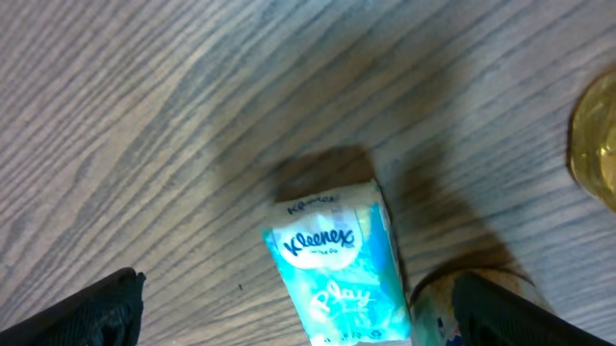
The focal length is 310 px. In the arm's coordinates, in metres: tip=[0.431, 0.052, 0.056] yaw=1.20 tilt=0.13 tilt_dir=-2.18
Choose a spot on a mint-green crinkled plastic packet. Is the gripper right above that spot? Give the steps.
Mint-green crinkled plastic packet: at (328, 235)
Where the gripper would land: (316, 223)
Gap right in the picture ≈ 0.005 m
Gap up in the picture ≈ -0.005 m
Picture right, in the arm's axes = (cos(yaw), sin(yaw)) = (cos(1.20), sin(1.20)) = (0.362, 0.932)
Picture up, in the arm's axes = (-sin(yaw), cos(yaw)) = (-0.932, 0.362)
Move = gap right · picture right + gap up · picture up = 0.005 · (0.362, 0.932) + (-0.005) · (-0.932, 0.362) = (0.006, 0.003) m
New position = tip + move = (0.431, 0.052) + (0.006, 0.003) = (0.437, 0.055) m
Distance to move = √(0.006² + 0.003²) = 0.007 m
Lined up (within 0.02 m)? 0.007 < 0.02, so yes
